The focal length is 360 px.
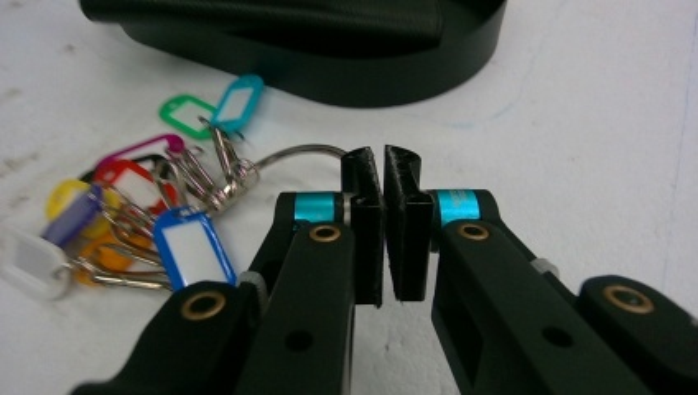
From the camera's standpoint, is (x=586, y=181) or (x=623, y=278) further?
(x=586, y=181)

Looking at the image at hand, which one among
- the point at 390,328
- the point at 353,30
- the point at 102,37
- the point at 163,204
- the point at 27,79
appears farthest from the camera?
the point at 102,37

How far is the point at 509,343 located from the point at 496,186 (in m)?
0.112

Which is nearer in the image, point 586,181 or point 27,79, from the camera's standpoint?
point 586,181

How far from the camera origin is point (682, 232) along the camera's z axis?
0.437 ft

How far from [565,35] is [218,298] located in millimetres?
246

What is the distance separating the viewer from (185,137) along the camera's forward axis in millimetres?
189

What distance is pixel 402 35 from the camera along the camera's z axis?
177mm

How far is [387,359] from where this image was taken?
0.116 meters

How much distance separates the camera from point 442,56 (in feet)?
0.554

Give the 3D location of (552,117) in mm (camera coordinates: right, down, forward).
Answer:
(100, -39, 175)

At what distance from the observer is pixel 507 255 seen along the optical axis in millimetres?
68

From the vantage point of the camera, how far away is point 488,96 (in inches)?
7.40

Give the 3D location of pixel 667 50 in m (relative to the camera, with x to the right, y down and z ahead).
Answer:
(0.177, -0.081, 0.197)

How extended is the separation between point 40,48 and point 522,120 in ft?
1.096

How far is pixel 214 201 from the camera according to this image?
6.02 inches

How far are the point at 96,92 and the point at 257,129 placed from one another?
0.119 metres

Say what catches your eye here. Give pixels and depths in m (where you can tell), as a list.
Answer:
- tags (188,242): 0.137 m
- ring (305,152)
